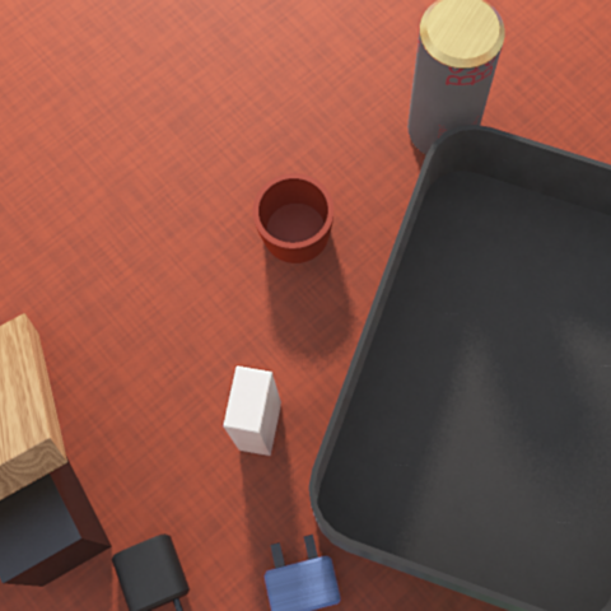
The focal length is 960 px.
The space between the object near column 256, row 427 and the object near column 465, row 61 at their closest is 8.4 inches.
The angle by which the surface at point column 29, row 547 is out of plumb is 90 deg.
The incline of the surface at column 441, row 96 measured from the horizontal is 90 deg.
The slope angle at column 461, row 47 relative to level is 0 deg.
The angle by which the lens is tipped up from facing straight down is 18 deg.
